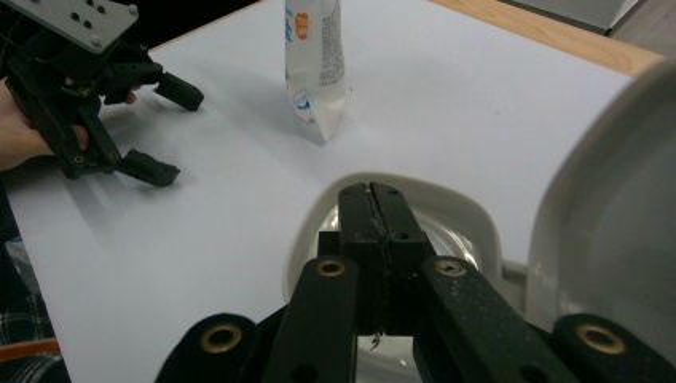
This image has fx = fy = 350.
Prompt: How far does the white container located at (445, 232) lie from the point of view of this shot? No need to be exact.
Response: Approximately 0.25 metres.

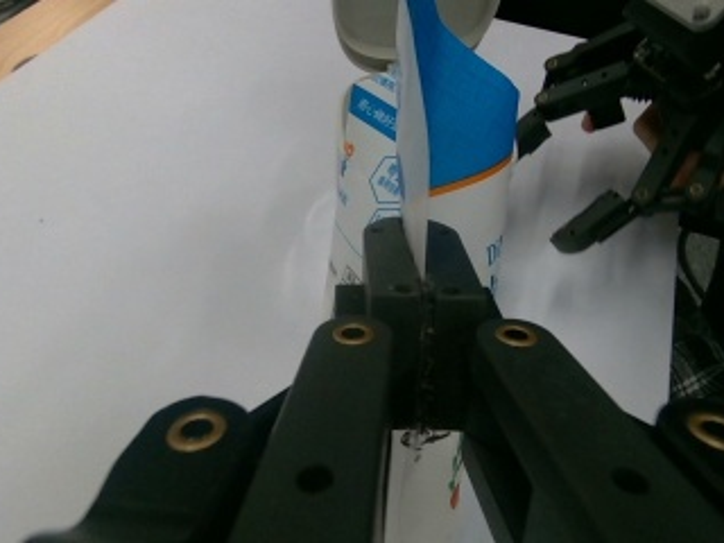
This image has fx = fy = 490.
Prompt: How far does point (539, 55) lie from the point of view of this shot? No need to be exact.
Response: Approximately 0.42 metres.

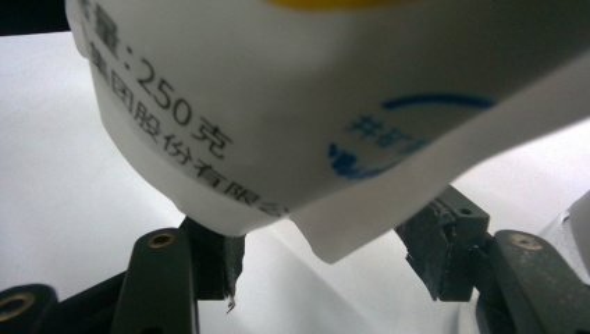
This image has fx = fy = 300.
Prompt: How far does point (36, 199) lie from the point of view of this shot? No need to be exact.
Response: Approximately 0.15 metres.

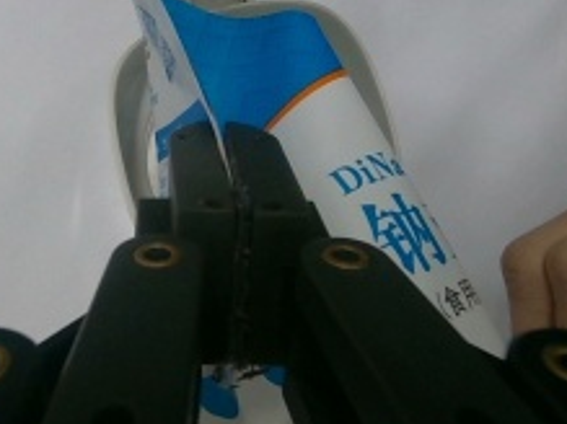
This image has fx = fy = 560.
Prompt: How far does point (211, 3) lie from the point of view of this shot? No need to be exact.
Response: Approximately 0.15 metres.

